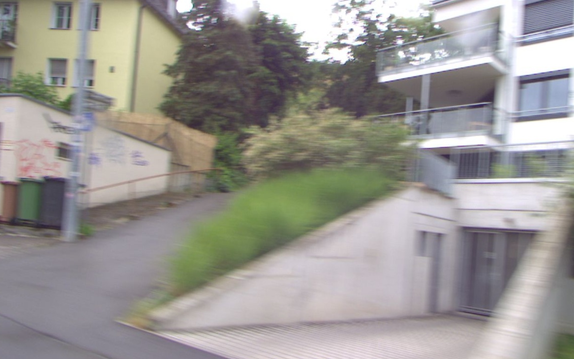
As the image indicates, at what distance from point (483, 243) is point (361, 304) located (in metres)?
5.63

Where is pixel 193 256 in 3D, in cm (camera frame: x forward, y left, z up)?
(669, 123, -99)

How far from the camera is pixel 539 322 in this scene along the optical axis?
17.5 ft

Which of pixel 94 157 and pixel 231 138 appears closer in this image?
pixel 94 157

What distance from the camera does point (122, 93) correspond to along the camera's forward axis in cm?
2594

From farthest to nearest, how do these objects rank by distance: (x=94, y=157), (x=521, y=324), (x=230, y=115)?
1. (x=230, y=115)
2. (x=94, y=157)
3. (x=521, y=324)

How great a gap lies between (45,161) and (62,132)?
87 cm

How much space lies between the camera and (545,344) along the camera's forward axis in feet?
18.5

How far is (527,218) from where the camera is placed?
12048mm

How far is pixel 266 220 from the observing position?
755 centimetres

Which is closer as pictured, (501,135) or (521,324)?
(521,324)

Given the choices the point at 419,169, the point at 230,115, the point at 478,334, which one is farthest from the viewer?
the point at 230,115

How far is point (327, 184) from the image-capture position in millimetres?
9585

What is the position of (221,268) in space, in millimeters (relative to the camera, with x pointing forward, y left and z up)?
(7067, 907, -1216)

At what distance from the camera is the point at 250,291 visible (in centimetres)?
670

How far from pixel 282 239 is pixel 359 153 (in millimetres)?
4716

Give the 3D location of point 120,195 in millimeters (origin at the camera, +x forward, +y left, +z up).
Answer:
(15638, 4989, -499)

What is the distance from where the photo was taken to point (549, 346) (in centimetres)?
592

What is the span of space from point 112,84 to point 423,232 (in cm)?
1936

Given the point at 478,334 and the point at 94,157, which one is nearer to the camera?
the point at 478,334

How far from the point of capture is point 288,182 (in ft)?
37.3

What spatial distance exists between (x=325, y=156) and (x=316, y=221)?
10.4ft

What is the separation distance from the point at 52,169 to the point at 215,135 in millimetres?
9412
